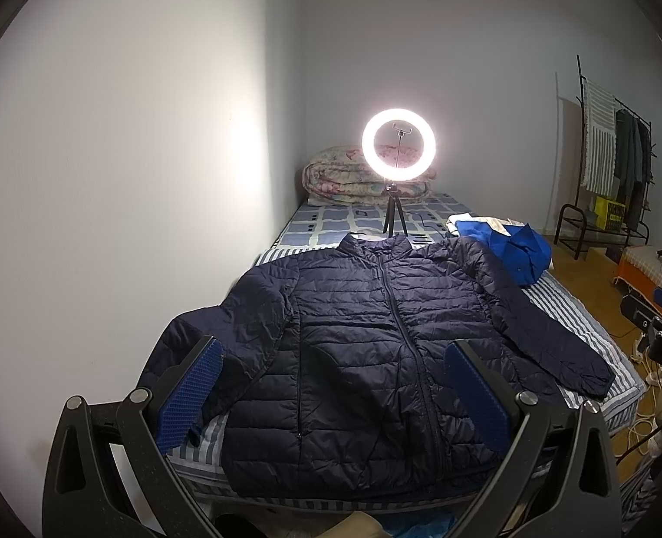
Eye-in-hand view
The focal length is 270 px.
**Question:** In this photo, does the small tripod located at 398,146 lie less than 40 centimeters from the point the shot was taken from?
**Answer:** No.

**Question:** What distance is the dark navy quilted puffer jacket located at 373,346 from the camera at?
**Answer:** 46.3 centimeters.

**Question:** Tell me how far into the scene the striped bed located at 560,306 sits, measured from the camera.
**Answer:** 54.3 centimeters.

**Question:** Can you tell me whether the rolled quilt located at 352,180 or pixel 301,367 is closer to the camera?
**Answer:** Pixel 301,367.

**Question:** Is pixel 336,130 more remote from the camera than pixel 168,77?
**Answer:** Yes.

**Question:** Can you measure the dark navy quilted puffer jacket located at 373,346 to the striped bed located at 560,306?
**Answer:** 57.9 centimeters.

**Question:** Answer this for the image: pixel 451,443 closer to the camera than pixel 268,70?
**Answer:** Yes.

